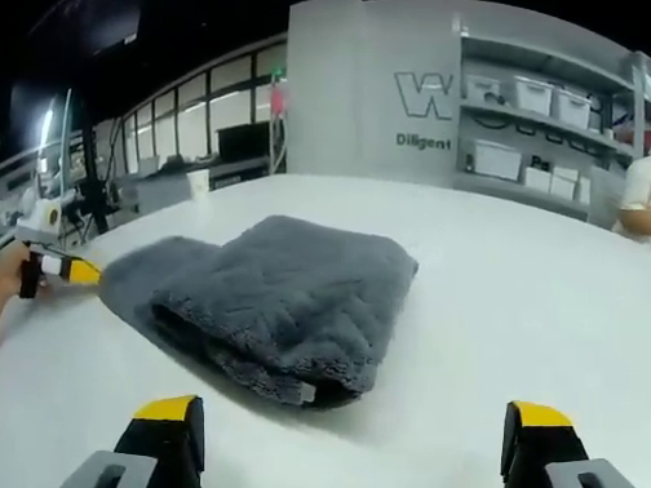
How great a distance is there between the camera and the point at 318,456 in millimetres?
114

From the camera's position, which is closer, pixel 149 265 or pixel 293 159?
pixel 149 265

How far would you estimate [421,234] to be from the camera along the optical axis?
43.0cm

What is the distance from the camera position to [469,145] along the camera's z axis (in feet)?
6.34

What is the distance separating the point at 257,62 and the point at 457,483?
4.34 metres

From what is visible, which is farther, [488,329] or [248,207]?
[248,207]

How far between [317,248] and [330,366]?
12.4 cm

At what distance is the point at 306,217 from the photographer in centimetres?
52.0

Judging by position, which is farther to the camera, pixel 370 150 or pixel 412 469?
pixel 370 150

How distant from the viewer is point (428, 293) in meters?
0.26

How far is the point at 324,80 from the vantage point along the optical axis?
2406mm

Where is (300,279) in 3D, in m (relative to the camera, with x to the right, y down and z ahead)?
(-0.019, 0.026, 0.200)

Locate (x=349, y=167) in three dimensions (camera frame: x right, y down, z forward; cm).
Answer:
(22.9, -77.6, 267.4)

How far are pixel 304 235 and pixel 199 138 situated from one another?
482.8 cm

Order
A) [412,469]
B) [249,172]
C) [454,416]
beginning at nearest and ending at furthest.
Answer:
[412,469] < [454,416] < [249,172]

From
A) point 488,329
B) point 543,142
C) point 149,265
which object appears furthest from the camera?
point 543,142

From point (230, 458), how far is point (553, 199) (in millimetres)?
2368

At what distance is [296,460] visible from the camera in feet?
0.37

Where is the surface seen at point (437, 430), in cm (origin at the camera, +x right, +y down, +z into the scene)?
(6.4, 10.8, 12.3)

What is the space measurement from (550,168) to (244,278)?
2.75m

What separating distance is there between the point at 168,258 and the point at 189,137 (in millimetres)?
4894

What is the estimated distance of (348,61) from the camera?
7.450 ft

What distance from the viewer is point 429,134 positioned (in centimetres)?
229.7
